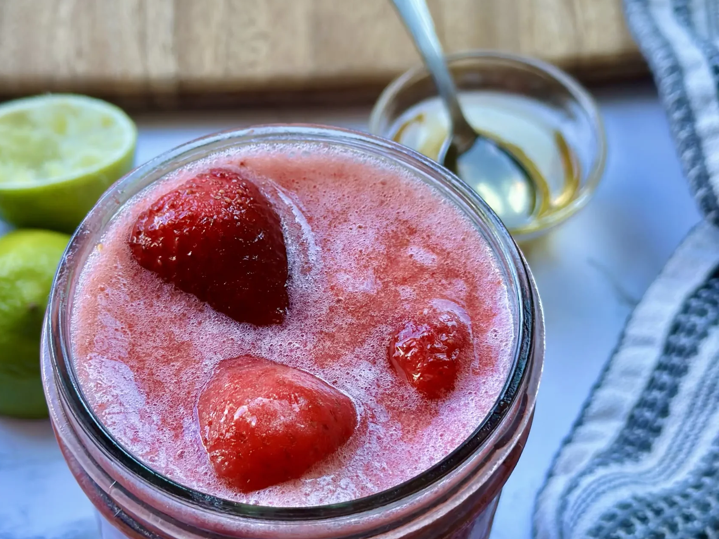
The metal spoon lies at roughly 47.3 centimeters from the camera.
The z-distance from the camera to the small glass bowl is 47.7 centimeters.
The camera sees the pink strawberry drink at a depth of 31.5 centimeters.
